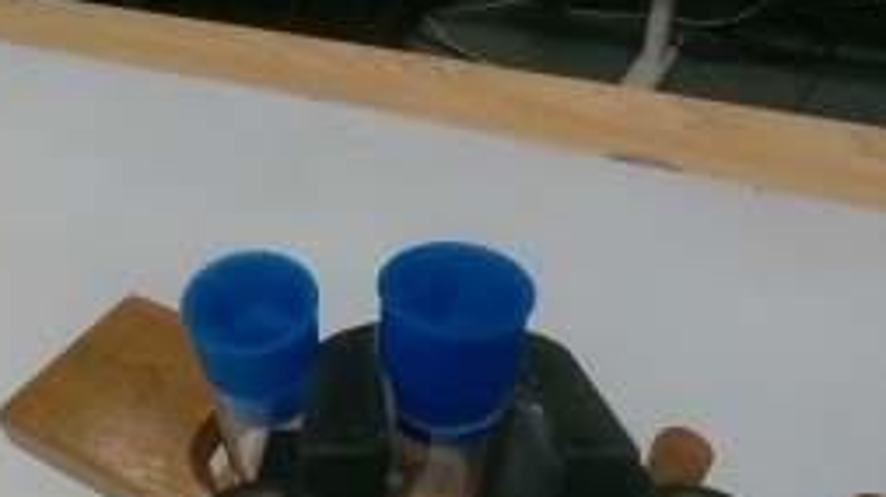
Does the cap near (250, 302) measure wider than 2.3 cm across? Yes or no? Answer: no
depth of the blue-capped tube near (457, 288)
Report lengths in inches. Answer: 2.8
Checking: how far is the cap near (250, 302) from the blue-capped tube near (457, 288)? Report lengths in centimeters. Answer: 2.2
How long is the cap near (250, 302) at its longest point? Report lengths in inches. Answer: 0.7
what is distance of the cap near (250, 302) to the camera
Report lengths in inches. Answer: 3.1
